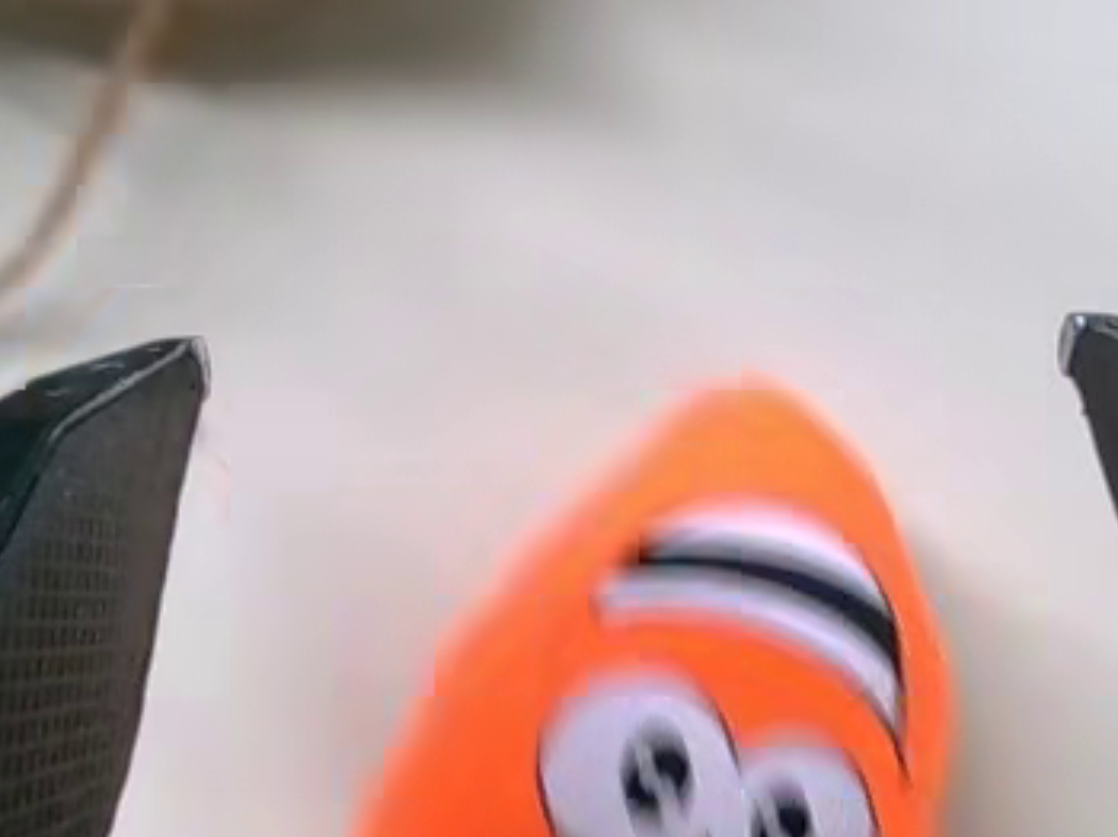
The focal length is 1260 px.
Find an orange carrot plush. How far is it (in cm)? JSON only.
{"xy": [669, 777], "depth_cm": 13.1}
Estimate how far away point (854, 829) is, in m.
0.129
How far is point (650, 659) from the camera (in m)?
0.139
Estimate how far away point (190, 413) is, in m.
0.101
